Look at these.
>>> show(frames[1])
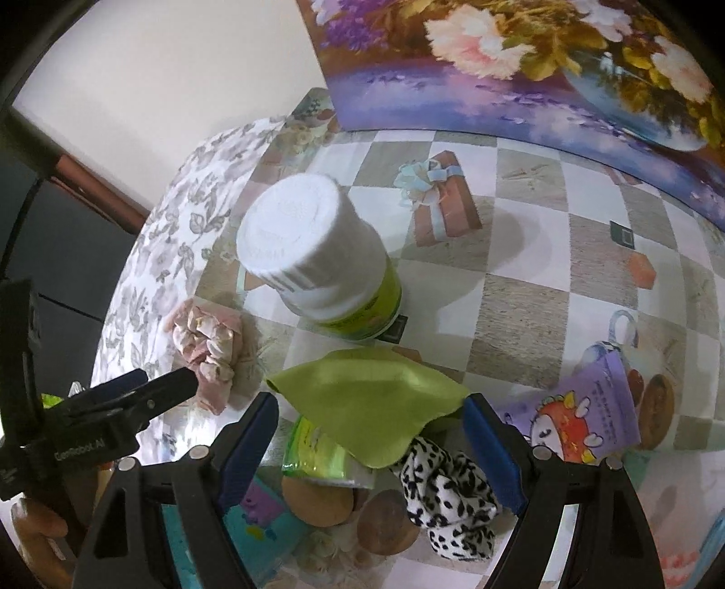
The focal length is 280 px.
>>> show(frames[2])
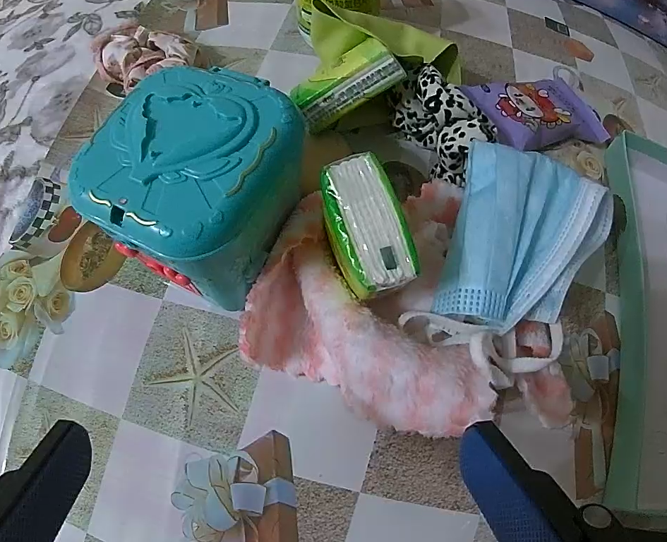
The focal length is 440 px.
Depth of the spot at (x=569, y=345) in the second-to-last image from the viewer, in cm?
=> About 14.1 centimeters
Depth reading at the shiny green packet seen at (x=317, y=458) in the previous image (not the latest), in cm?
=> About 12.2 centimeters
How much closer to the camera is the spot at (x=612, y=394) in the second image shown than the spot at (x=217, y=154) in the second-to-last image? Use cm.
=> 14.9 centimeters
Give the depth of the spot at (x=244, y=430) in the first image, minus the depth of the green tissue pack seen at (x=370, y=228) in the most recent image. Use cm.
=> -6.4 centimeters
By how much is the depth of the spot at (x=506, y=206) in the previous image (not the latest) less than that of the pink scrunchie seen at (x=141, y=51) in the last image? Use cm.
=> 7.7 centimeters
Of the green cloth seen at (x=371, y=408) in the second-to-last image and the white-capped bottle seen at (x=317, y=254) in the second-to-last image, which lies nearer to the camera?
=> The white-capped bottle
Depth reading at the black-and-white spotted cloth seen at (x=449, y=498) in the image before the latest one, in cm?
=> About 10.1 centimeters
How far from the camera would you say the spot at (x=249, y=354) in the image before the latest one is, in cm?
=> About 21.0 centimeters
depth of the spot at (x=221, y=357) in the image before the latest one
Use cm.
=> About 19.1 centimeters
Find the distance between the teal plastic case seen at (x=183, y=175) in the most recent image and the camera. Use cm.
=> About 14.2 centimeters
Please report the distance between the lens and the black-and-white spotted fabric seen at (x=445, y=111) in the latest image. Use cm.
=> About 20.8 centimeters
